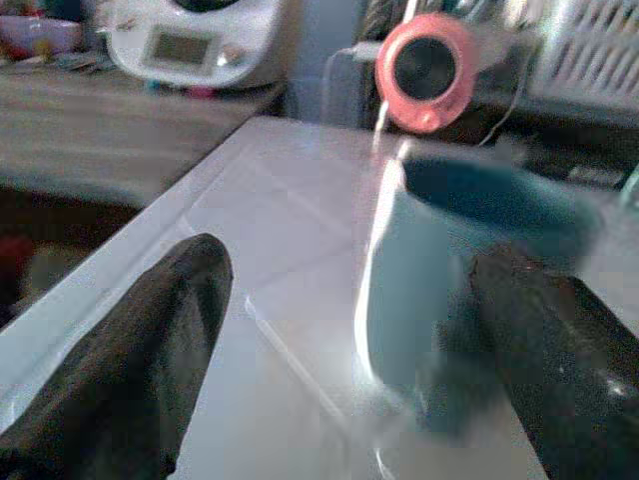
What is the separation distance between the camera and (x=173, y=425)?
6.9cm

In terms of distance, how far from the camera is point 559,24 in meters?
0.57

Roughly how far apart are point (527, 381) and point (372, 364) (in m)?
0.08

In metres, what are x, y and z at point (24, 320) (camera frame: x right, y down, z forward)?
(-0.147, 0.043, 0.199)

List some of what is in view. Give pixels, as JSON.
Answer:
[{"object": "mug", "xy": [414, 290]}]

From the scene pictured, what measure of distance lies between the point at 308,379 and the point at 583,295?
5.22 inches

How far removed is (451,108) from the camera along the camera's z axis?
1.869 feet

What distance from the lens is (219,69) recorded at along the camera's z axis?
0.66 metres

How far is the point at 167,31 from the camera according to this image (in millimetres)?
690

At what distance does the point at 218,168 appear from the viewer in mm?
404

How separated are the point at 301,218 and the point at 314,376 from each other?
6.40 inches

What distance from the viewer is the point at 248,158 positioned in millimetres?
437

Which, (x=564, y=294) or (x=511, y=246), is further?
(x=511, y=246)

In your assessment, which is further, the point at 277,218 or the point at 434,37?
the point at 434,37

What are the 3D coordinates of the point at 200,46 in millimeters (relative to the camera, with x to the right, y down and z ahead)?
(-201, -314, 677)

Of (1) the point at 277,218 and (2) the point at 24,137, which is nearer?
(1) the point at 277,218

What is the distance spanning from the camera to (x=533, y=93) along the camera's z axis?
0.62 m

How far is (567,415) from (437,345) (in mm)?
64
